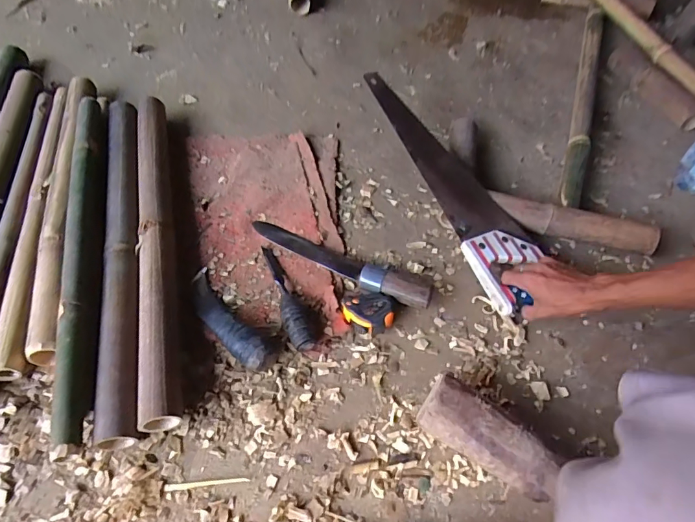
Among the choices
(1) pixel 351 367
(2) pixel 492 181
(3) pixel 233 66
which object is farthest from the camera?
(3) pixel 233 66

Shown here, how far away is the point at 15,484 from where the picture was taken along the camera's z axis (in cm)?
50.7

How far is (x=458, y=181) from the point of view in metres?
0.704

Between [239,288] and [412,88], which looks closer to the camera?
[239,288]

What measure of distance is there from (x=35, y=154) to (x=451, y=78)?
821mm

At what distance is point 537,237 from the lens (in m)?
0.696

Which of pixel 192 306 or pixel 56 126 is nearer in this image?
pixel 192 306

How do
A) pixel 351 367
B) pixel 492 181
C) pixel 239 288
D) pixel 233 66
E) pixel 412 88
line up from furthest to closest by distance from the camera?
pixel 233 66, pixel 412 88, pixel 492 181, pixel 239 288, pixel 351 367

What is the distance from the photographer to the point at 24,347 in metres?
0.550

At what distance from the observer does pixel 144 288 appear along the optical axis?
0.600 meters

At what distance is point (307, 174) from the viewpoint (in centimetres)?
78.8

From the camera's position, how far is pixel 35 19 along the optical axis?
44.59 inches

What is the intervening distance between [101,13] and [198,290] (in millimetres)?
961

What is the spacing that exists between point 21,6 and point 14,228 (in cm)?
87.5

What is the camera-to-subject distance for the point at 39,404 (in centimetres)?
55.7

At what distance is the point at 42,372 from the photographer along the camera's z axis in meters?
0.579

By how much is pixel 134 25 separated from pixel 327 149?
2.357 ft

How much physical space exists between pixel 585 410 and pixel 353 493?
31.4 cm

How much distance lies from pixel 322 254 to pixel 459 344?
0.243m

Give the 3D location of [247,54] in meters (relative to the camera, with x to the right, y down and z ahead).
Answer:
(-0.245, -0.506, 1.074)

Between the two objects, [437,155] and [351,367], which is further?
[437,155]

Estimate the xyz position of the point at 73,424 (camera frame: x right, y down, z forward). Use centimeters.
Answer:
(-30.9, 18.4, 49.1)

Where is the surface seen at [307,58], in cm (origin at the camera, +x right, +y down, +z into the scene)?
(-9.4, -47.3, 102.9)
